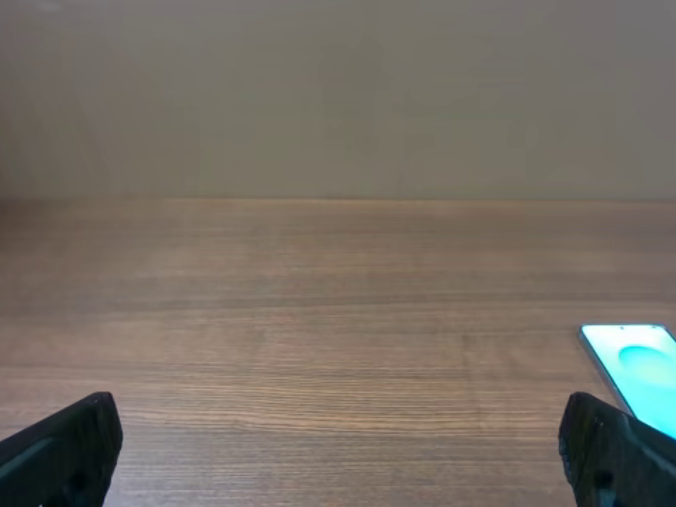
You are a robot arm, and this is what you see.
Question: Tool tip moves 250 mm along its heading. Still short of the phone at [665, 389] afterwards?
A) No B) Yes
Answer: A) No

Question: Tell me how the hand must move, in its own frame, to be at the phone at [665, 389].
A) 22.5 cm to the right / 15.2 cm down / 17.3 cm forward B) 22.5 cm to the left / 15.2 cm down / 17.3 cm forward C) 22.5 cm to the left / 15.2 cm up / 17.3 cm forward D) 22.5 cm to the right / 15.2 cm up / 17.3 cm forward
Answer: A) 22.5 cm to the right / 15.2 cm down / 17.3 cm forward

